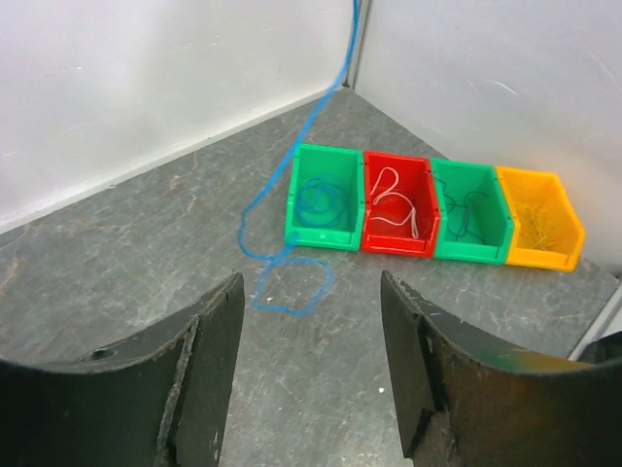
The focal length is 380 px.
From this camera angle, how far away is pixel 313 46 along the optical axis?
2.724 feet

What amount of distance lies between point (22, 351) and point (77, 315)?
0.237 ft

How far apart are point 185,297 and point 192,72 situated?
400 mm

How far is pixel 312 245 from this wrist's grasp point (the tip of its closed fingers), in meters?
0.47

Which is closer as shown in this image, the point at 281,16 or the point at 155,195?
the point at 155,195

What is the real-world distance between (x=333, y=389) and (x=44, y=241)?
0.50 m

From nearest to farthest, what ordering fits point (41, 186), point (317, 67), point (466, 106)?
point (41, 186), point (466, 106), point (317, 67)

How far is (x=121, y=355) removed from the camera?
7.5 centimetres

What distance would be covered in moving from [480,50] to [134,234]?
0.70 m

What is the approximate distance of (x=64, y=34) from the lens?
1.683 feet

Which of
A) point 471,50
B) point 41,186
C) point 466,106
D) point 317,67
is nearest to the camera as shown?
point 41,186

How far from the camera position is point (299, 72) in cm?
85.3

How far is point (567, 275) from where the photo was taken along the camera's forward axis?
0.66 metres

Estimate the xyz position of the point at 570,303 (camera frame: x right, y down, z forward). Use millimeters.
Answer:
(418, 113, 624)

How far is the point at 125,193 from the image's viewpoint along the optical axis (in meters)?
0.67

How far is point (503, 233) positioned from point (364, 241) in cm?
22.9

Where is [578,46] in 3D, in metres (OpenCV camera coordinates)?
(0.407, -0.293, 0.587)

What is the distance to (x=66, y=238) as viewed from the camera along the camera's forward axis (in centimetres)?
60.1

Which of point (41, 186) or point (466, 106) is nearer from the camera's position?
point (41, 186)

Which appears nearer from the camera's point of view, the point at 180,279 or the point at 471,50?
the point at 180,279

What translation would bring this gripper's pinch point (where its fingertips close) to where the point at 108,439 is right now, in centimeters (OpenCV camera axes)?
(-3.0, 1.2, -9.1)

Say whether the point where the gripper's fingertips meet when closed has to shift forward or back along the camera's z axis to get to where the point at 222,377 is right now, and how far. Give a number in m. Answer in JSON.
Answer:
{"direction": "back", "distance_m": 0.035}

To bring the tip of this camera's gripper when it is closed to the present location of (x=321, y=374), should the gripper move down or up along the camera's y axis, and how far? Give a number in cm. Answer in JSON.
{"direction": "down", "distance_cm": 16.9}

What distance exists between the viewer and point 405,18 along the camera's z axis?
786 mm

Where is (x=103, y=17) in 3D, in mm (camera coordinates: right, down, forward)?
(-300, -306, 530)

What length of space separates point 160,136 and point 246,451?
1.835 feet

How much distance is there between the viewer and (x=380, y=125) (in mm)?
861
